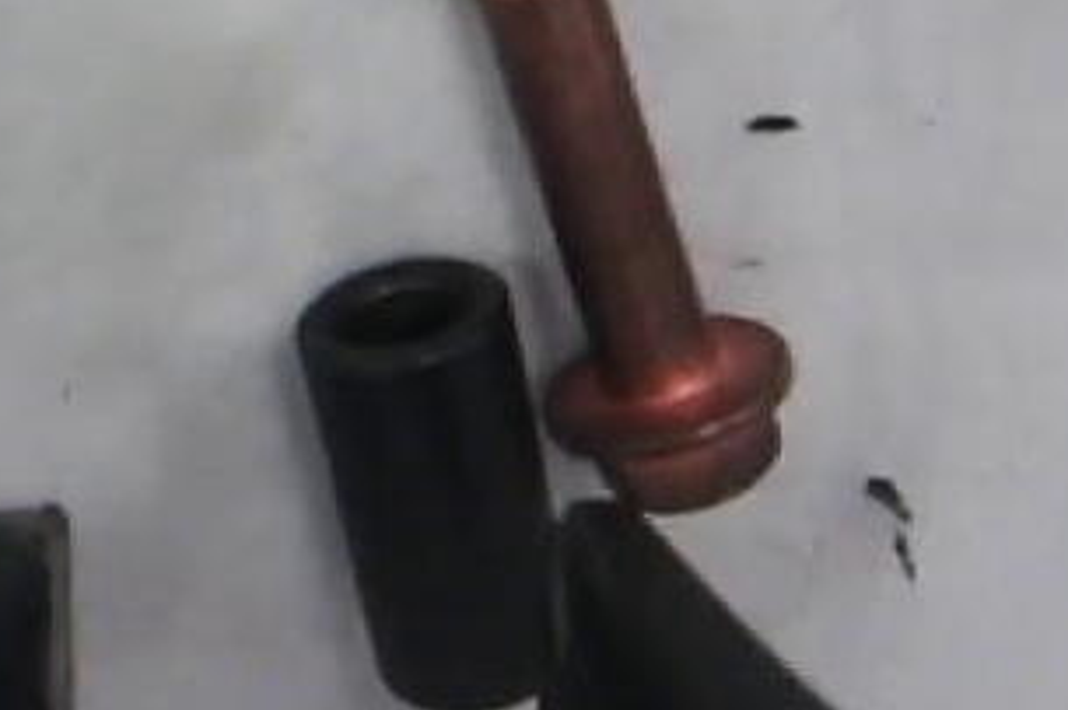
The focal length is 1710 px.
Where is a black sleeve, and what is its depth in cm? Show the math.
Location: (428, 477)
Opposite edges: (339, 507), (545, 466)
Apparent size = √((545 − 339)² + (507 − 466)²) = 210 px
Actual size ≈ 1.8 cm
Distance from the camera = focal length × actual size / apparent size = 1710 × 1.8 / 210 = 14.7 cm
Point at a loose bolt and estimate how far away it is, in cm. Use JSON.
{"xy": [558, 26], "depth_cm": 13.3}
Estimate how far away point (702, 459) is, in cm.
14.0
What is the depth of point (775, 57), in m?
0.146
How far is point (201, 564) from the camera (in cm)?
16.0
